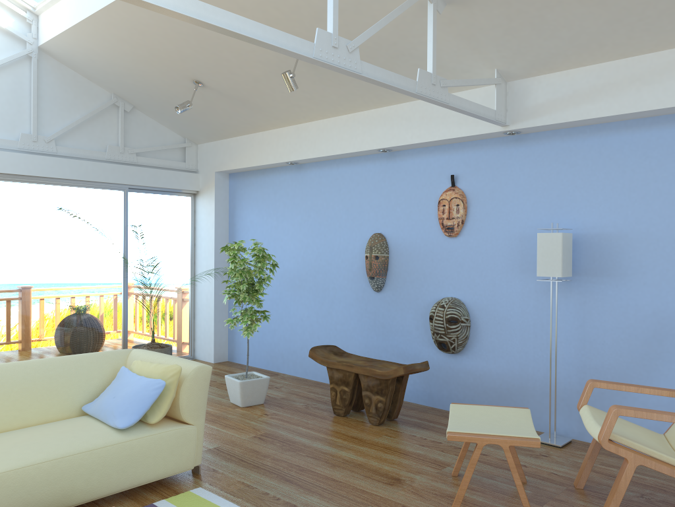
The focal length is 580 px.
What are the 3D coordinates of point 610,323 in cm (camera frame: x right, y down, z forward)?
(185, 47, 396)

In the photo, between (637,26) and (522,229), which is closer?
(637,26)

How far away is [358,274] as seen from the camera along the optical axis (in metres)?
5.49

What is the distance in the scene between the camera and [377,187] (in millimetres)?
5340

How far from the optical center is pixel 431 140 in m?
4.70

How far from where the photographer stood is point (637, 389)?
3198mm

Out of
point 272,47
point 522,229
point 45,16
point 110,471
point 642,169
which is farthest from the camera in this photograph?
point 45,16

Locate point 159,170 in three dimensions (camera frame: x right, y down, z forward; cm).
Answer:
(-199, -92, 653)

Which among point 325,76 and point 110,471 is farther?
point 325,76

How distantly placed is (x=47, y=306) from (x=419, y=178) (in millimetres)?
3807

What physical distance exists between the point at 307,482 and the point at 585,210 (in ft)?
8.49

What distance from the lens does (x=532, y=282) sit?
14.2ft

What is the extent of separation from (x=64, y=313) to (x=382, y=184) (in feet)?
11.2

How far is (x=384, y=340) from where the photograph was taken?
17.3 ft

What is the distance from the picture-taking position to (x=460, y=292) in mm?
4749

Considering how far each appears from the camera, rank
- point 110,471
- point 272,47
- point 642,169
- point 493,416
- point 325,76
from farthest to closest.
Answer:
1. point 325,76
2. point 642,169
3. point 493,416
4. point 110,471
5. point 272,47

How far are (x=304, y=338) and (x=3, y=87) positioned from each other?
373cm

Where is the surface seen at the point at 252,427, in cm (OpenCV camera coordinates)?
(-63, 129, 434)

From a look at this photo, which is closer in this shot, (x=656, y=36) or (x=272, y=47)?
(x=272, y=47)

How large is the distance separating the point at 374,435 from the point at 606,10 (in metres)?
3.10

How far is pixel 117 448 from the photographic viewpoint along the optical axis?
2985 mm

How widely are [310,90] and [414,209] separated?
138cm

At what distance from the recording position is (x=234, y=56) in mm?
4882
